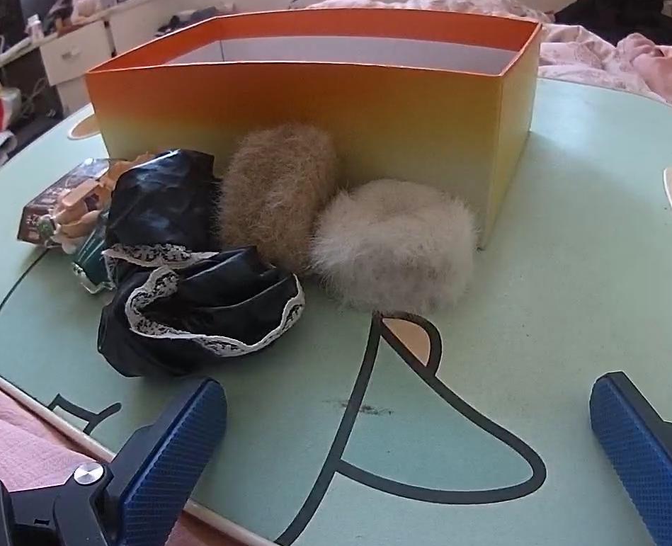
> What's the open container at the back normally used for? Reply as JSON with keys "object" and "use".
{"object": "box", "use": "storing or carrying items"}
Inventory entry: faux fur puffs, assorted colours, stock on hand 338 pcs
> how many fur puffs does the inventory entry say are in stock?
338 pcs
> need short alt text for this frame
Fuzzy balls and lace-trimmed black fabric items sit in front of an open box on a tabletop, with gripper jaws at the edges.
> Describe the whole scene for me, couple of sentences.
A pale green tabletop with thick dark line art holds an open orange-to-yellow box, with two fuzzy bundles, black shiny fabric with white lace trim and a few small toy-like items in front of it. Two blue-padded gripper jaws reach in from the bottom left and right. Pink bedding and a white drawer unit are visible in the background.
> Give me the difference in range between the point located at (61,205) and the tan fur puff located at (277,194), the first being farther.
3.6 cm.
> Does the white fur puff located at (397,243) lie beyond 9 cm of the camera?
Yes.
